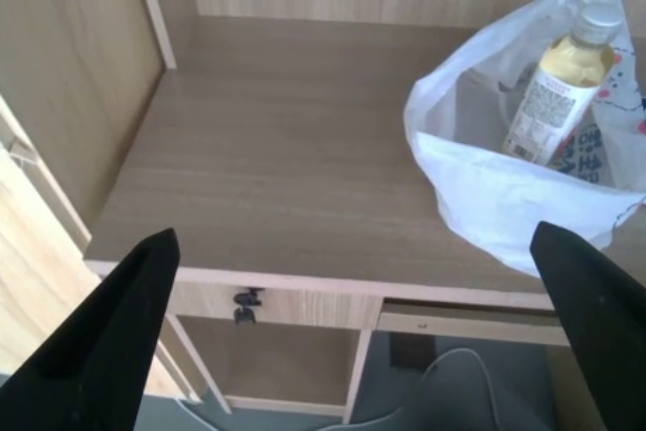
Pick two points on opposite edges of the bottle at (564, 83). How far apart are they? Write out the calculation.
True size: about 6.2 cm
Opposite edges: (537, 67), (592, 99)
Size in pixels = sqrt((592 - 537)^2 + (99 - 67)^2) = 64 px
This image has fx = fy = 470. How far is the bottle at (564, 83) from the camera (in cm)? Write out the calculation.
Depth = focal length * true size / size in pixels = 470 * 6.2 / 64 = 45.5 cm
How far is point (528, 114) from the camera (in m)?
0.501
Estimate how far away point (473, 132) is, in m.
0.576
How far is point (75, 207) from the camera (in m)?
0.506
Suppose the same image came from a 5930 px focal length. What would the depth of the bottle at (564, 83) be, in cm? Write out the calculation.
Depth = focal length * true size / size in pixels = 5930 * 6.2 / 64 = 574.5 cm
